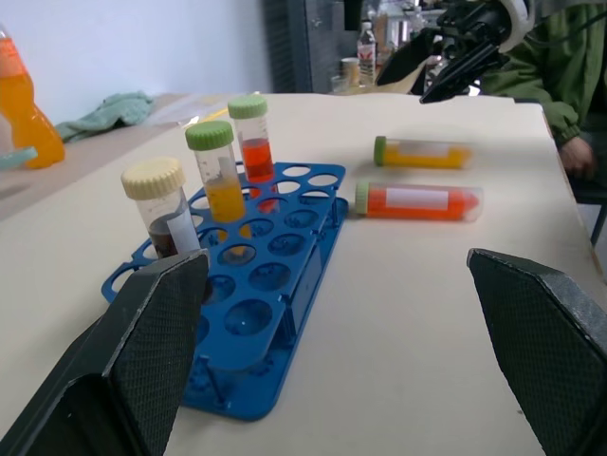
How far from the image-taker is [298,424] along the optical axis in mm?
208

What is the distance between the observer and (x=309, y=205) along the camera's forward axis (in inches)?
12.23

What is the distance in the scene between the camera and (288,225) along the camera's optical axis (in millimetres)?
293

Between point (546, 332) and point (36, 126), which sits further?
point (36, 126)

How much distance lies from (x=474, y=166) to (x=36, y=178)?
0.633m

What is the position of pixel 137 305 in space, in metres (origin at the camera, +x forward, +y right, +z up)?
(0.067, -0.030, -0.014)

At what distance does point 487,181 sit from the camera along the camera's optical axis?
0.402 m

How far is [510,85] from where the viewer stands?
91.2cm

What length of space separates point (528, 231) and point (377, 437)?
0.230 meters

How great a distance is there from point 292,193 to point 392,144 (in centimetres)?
16.7

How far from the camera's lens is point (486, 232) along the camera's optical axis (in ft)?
1.087

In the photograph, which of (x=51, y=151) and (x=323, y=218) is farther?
(x=51, y=151)

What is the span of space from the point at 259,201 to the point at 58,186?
0.391 metres

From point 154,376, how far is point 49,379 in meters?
0.017

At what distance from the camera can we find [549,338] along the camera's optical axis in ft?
0.223

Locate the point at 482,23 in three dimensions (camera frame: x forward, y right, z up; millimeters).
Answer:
(328, 157, 183)

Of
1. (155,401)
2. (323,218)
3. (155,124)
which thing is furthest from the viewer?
(155,124)

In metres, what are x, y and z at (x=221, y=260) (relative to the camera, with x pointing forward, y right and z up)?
(0.263, -0.058, -0.022)

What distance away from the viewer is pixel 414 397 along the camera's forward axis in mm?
212

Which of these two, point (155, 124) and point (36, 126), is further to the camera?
point (155, 124)

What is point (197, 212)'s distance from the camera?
31.2cm

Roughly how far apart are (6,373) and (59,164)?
18.03 inches

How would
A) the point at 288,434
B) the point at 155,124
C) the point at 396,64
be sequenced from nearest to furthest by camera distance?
the point at 288,434 → the point at 396,64 → the point at 155,124
